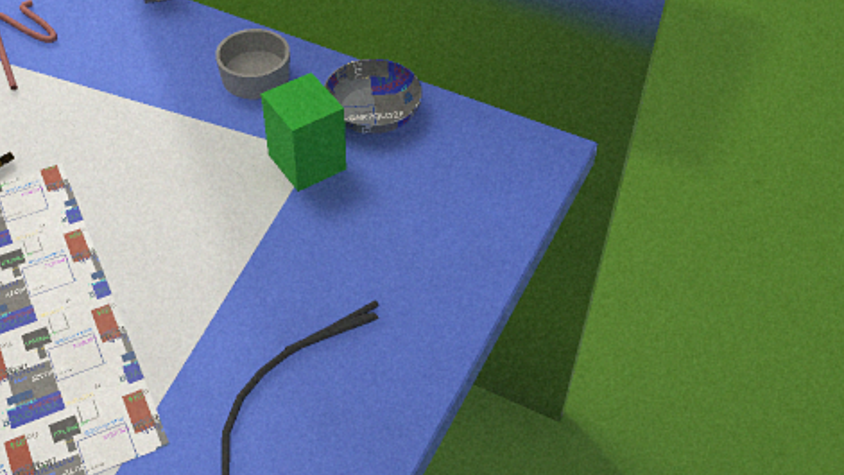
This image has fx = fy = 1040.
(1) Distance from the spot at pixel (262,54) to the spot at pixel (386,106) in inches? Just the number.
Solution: 5
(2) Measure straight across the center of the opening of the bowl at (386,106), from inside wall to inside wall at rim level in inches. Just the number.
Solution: 3
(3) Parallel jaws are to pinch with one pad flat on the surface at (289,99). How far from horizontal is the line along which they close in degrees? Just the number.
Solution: 90
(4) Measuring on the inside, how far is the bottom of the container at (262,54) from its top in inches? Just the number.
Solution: 1
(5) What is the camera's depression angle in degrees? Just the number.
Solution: 50
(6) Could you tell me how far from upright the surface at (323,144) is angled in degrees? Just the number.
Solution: 0
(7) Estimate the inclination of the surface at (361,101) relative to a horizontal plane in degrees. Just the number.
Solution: 0
